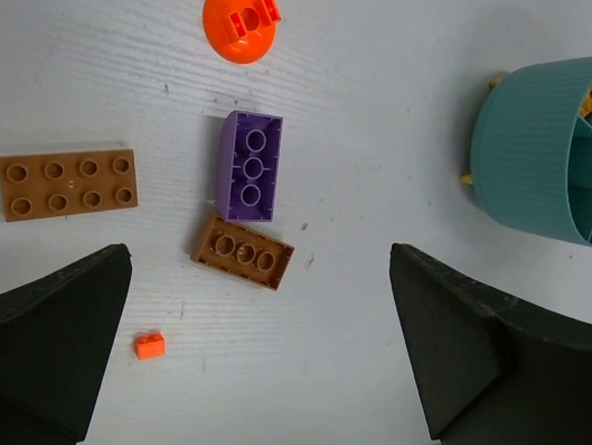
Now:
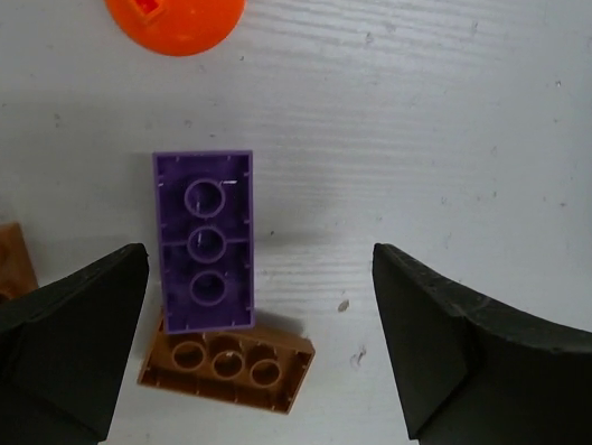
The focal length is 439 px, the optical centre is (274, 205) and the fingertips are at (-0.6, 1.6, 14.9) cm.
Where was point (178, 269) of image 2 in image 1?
[237, 181]
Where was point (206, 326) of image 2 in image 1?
[246, 219]
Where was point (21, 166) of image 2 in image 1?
[140, 113]
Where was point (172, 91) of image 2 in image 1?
[230, 82]
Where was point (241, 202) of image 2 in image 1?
[273, 146]
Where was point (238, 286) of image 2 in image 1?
[265, 196]
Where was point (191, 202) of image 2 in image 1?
[249, 142]
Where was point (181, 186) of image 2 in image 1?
[245, 132]
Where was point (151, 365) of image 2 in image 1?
[204, 250]
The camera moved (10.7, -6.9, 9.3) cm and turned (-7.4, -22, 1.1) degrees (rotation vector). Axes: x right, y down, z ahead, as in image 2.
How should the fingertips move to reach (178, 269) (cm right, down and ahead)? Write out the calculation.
In image 1: (237, 181)
Lens distortion: small
With the camera's turn undone = (237, 181) rotated by (7.4, 22, -1.1) degrees = (410, 119)
Disparity in x = 410 - 178 = 232 px
Pixels from centre = 410 - 274 = 136 px
Depth = (focal length × move right - pixels from centre × move ahead) / disparity = (439 × 10.7 - 136 × 9.3) / 232 = (4697.3 - 1264.8) / 232 = 3432.5 / 232 = 14.8 cm
Right of the camera = (x - centre x) × depth / focal length = (178 - 274) × 14.8 / 439 = -3.2 cm
Down from the camera = (y - centre y) × depth / focal length = (269 - 205) × 14.8 / 439 = 2.2 cm
Offset = (right, down, depth) - fingertips = (-3.2, 2.2, 14.8) - (-0.6, 1.6, 14.9) = (-2.6, 0.6, -0.1) cm
Would closing now pinch that exact spot? maybe
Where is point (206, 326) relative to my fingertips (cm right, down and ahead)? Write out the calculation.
In image 1: (246, 219)
Lens distortion: small
With the camera's turn undone = (246, 219) rotated by (7.4, 22, -1.1) degrees = (420, 160)
Disparity in x = 420 - 206 = 214 px
Pixels from centre = 420 - 274 = 146 px
Depth = (focal length × move right - pixels from centre × move ahead) / disparity = (439 × 10.7 - 146 × 9.3) / 214 = (4697.3 - 1357.8) / 214 = 3339.5 / 214 = 15.6 cm
Right of the camera = (x - centre x) × depth / focal length = (206 - 274) × 15.6 / 439 = -2.4 cm
Down from the camera = (y - centre y) × depth / focal length = (326 - 205) × 15.6 / 439 = 4.3 cm
Offset = (right, down, depth) - fingertips = (-2.4, 4.3, 15.6) - (-0.6, 1.6, 14.9) = (-1.8, 2.7, 0.7) cm
Would closing now pinch that exact spot? no
